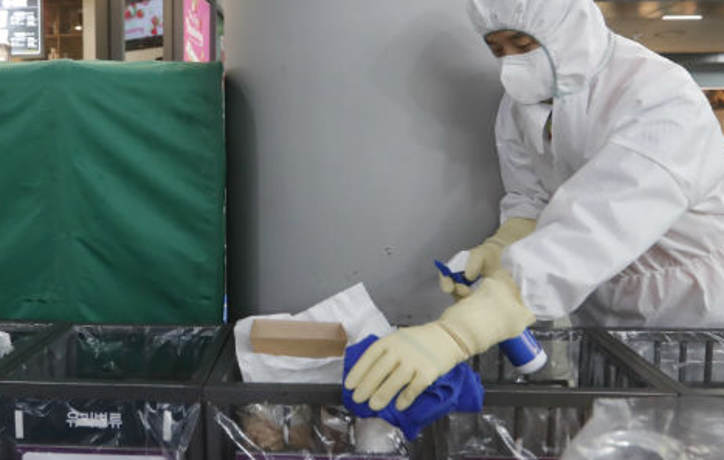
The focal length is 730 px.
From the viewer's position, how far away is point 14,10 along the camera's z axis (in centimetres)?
537

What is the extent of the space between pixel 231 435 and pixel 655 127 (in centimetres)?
77

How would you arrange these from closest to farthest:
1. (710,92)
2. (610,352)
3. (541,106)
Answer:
(610,352) → (541,106) → (710,92)

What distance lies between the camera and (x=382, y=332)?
3.98 ft

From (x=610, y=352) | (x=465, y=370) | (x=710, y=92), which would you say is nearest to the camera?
(x=465, y=370)

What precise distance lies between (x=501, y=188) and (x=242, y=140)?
0.57 meters

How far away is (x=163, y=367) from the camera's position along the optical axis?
134 cm

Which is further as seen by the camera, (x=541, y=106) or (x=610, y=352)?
(x=541, y=106)

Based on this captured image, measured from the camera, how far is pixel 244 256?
1.64 m

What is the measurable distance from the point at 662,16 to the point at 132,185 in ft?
22.1

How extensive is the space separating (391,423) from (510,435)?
0.55 feet

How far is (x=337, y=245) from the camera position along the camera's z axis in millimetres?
1517

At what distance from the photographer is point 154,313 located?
1.55 m

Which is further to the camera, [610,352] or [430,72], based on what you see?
[430,72]

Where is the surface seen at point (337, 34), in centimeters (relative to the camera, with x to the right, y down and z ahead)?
(-5, -39, 147)

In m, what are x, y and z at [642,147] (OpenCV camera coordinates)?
(0.42, -0.12, 1.11)

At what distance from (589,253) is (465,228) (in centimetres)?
47

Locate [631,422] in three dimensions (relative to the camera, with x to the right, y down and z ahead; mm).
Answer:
(266, 190, 742)

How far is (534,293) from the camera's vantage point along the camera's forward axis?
1.05m

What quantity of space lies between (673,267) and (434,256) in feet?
1.50

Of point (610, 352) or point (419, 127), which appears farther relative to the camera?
point (419, 127)

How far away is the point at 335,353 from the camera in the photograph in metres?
1.21

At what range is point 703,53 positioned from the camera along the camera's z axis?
1124 centimetres
